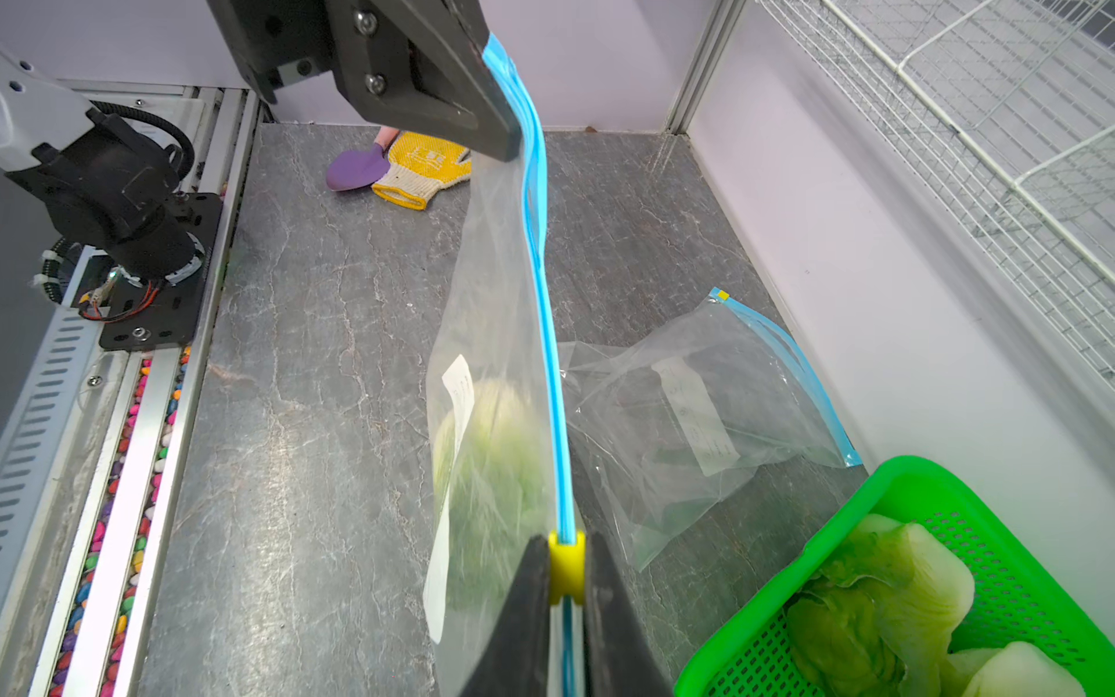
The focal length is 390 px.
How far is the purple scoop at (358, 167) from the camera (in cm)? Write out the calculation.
True span ≈ 10.9 cm
Edges: (329, 187), (391, 146)
Span in pixels = √((391 - 329)² + (187 - 146)²) = 74 px
Depth = focal length × true span / span in pixels = 390 × 10.9 / 74 = 57.4 cm
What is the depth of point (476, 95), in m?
0.13
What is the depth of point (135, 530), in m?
0.32
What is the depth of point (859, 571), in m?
0.31
